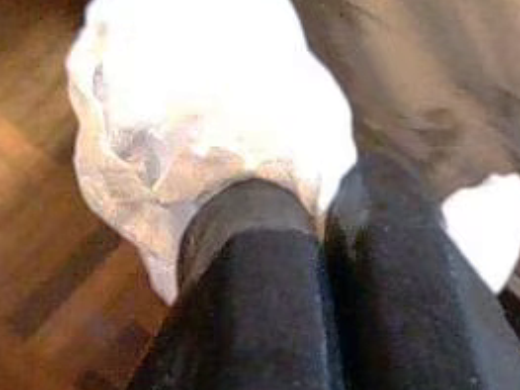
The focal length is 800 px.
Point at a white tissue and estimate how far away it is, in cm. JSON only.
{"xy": [202, 92], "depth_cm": 9.3}
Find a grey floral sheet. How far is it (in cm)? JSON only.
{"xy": [515, 2], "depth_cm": 29.5}
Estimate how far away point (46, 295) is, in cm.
65.4
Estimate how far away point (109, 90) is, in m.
0.098
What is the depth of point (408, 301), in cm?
6.2
